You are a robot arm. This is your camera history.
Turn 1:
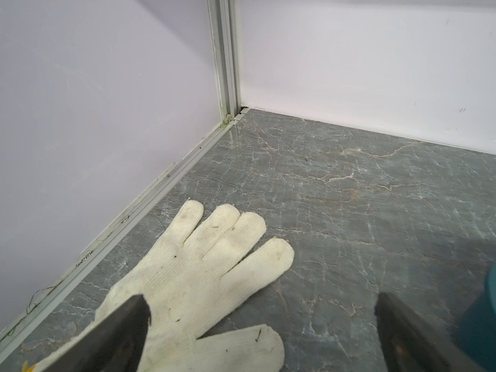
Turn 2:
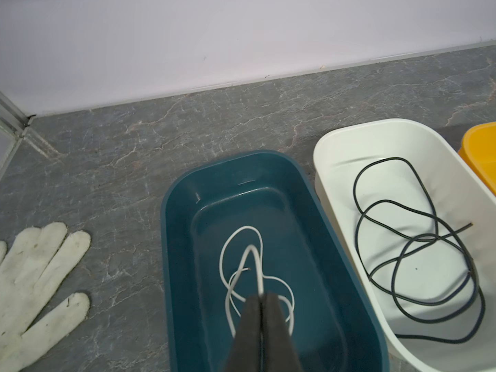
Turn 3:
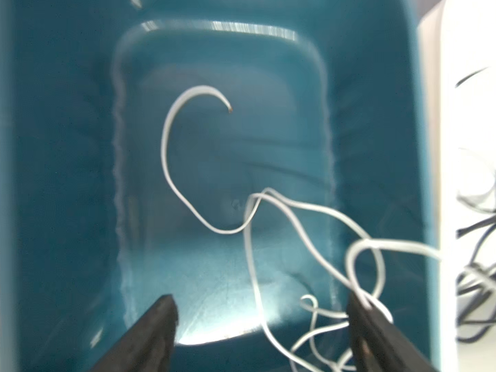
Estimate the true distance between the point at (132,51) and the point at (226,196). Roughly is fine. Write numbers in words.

Ten centimetres.

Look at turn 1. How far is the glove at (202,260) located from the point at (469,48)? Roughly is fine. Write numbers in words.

Forty-three centimetres.

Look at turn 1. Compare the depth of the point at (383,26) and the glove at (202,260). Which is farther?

The point at (383,26).

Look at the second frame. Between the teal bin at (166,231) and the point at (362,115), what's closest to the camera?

The teal bin at (166,231).

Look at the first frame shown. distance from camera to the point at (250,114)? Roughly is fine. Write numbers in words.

Forty-five centimetres.

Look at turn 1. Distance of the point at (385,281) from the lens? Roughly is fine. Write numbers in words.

Twenty-one centimetres.

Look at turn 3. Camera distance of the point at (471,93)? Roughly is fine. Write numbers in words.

Eighteen centimetres.

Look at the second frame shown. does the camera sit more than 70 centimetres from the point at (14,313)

No.

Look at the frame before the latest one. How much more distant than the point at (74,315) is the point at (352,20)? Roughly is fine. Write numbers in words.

Seventeen centimetres.

